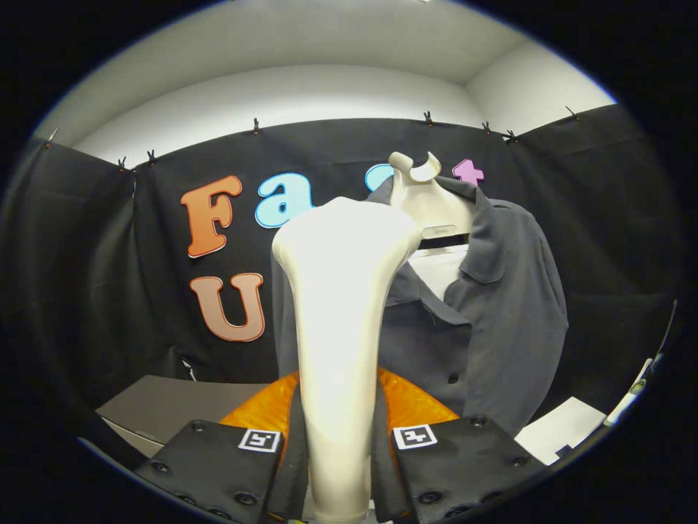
Query: How far is pixel (x=285, y=103) from where the picture was taken?
Result: ~33.4 in
Query: please estimate depth for pixel (x=230, y=378)
Result: ~34.1 in
Query: how far away is the plain dark grey buttoned shirt seen at (x=500, y=312) from the camera in this shot
Result: ~9.9 in
Query: Guess how far the glossy cream plastic garment steamer seen at (x=340, y=320) is from the lens.
Result: ~4.0 in
Query: Camera-to-pixel (x=233, y=227) range?
Result: ~32.2 in
Query: Is pixel (x=268, y=120) nearer than 58 in to the camera or not? (yes/no)
Result: yes
Query: What's the length of the vector from the plain dark grey buttoned shirt seen at (x=500, y=312) to the glossy cream plastic garment steamer seen at (x=340, y=320)?
Result: ~10.0 in
